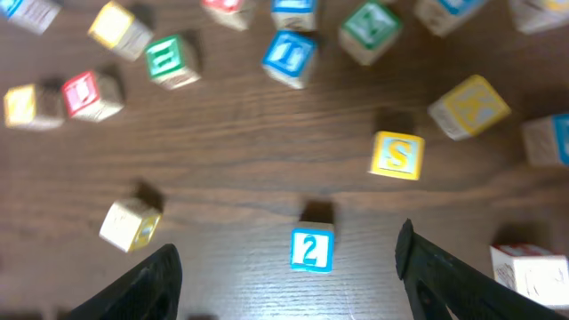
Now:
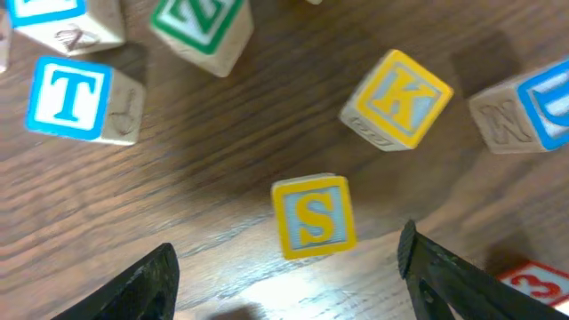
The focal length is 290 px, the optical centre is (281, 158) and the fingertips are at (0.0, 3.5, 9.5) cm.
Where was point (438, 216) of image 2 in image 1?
[475, 193]
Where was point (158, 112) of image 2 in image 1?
[320, 75]
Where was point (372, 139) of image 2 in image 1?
[444, 126]
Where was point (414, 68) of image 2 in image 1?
[489, 89]
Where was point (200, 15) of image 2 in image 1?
[371, 26]
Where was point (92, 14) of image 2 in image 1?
[313, 13]
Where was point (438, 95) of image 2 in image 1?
[500, 109]
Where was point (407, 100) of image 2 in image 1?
[477, 107]
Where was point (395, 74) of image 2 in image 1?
[474, 90]
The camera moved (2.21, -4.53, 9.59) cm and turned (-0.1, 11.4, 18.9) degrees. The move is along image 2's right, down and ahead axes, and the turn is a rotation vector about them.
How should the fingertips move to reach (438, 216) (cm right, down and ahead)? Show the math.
Match in image 1: (475, 193)
Lens distortion: small
Corrected for the turn = (475, 193) rotated by (0.1, -11.4, -18.9) degrees = (402, 140)
Disparity in y = 140 − 216 = -76 px
Pixels from centre = 140 − 158 = -18 px
Depth = (focal length × move down − pixels from centre × move ahead) ÷ disparity = (290 × (-4.53) − (-18) × 9.59) ÷ (-76) = (-1313.7 − (-172.62)) ÷ (-76) = -1141.08 ÷ (-76) = 15.0 cm
Right of the camera = (x − centre x) × depth ÷ focal length = (438 − 281) × 15.0 ÷ 290 = 8.1 cm
Down from the camera = (y − centre y) × depth ÷ focal length = (216 − 158) × 15.0 ÷ 290 = 3.0 cm
From the fingertips = (right, down, depth) − fingertips = (8.1, 3.0, 15.0) − (0.0, 3.5, 9.5) = (8.1, -0.5, 5.5) cm
Between the fingers? no
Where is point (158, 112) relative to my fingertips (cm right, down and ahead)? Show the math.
Match in image 1: (320, 75)
Lens distortion: small
Corrected for the turn = (320, 75) rotated by (0.1, -11.4, -18.9) degrees = (234, 76)
Disparity in x = 234 − 158 = 76 px
Pixels from centre = 234 − 281 = -47 px
Depth = (focal length × move right − pixels from centre × move ahead) ÷ disparity = (290 × 2.21 − (-47) × 9.59) ÷ 76 = (640.9 − (-450.73)) ÷ 76 = 1091.63 ÷ 76 = 14.4 cm
Right of the camera = (x − centre x) × depth ÷ focal length = (158 − 281) × 14.4 ÷ 290 = -6.1 cm
Down from the camera = (y − centre y) × depth ÷ focal length = (112 − 158) × 14.4 ÷ 290 = -2.3 cm
From the fingertips = (right, down, depth) − fingertips = (-6.1, -2.3, 14.4) − (0.0, 3.5, 9.5) = (-6.1, -5.8, 4.9) cm
Between the fingers? no
